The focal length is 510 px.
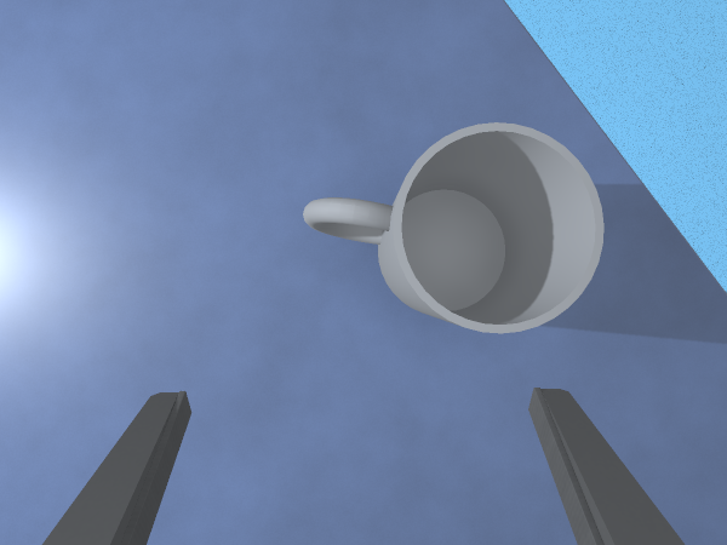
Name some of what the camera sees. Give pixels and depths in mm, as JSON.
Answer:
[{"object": "mug", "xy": [482, 229], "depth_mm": 283}]

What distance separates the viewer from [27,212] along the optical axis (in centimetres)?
28.2

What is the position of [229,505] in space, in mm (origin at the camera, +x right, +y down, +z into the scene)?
(-74, 128, 279)

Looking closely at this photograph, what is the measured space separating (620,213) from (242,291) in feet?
0.714

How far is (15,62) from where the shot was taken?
28.5 centimetres

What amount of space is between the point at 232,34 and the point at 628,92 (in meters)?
0.891

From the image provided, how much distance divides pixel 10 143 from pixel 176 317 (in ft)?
0.444

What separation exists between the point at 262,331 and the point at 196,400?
0.052m

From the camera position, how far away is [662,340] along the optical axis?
11.29 inches

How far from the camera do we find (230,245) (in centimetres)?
28.4

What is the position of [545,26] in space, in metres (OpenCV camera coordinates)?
(0.339, -0.459, 0.948)

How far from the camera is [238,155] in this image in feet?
0.936

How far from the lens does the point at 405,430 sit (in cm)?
28.2

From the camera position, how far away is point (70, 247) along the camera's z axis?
11.10 inches

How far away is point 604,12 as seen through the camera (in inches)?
37.43
